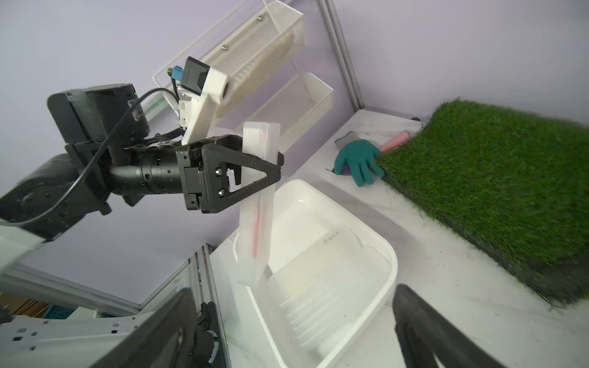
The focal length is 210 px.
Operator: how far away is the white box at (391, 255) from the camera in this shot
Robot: Roughly 13.0 inches
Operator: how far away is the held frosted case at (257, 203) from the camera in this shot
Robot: Roughly 9.6 inches
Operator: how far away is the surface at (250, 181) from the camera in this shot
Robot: Roughly 10.1 inches
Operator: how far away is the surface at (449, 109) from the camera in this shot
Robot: Roughly 18.7 inches
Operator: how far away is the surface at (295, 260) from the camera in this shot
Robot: Roughly 19.0 inches
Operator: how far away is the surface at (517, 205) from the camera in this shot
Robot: Roughly 12.9 inches
